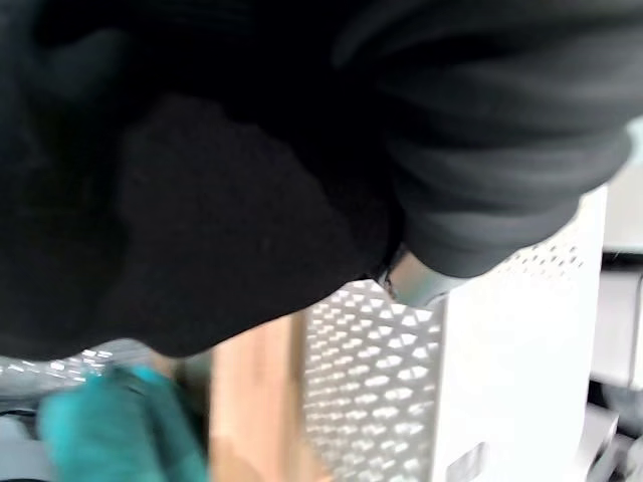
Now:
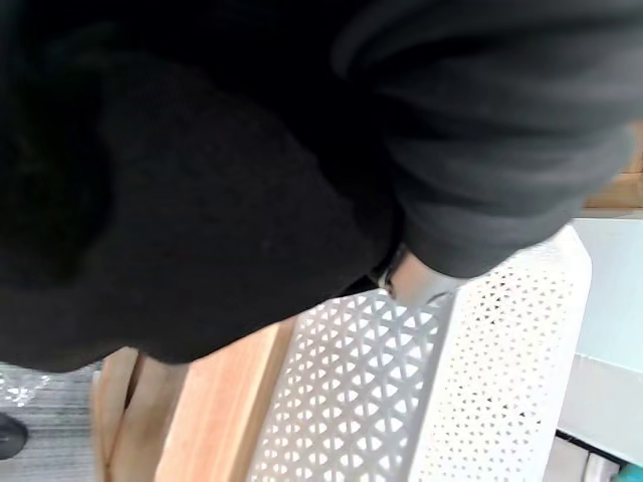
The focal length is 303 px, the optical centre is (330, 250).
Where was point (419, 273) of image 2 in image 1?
on the gripper
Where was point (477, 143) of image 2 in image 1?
on the gripper
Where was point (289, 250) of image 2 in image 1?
on the gripper
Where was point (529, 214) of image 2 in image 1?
on the gripper
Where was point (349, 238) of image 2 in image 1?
on the gripper
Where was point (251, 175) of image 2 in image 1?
on the gripper
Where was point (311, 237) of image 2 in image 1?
on the gripper
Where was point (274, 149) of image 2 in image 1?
moved
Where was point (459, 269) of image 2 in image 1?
on the gripper
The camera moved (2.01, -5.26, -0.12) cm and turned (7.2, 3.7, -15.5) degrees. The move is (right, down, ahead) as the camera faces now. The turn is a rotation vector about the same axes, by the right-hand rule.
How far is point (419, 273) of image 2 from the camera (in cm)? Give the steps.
In image 1: it moves with the camera, so can't triangulate
Depth by eye ≈ 8.6 cm
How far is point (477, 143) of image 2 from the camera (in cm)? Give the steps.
In image 1: it moves with the camera, so can't triangulate
Depth by eye ≈ 5.7 cm
